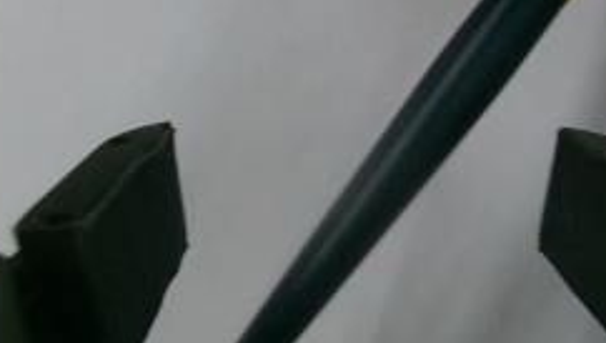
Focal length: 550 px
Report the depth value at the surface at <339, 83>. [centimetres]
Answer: approximately 20.4 centimetres
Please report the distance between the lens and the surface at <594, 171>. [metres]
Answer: approximately 0.095 metres
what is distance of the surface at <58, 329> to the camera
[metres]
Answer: approximately 0.082 metres
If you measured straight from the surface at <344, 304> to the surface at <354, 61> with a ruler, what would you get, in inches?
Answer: approximately 3.5 inches
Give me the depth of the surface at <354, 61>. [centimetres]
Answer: approximately 20.5 centimetres
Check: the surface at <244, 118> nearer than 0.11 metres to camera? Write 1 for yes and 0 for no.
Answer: 0
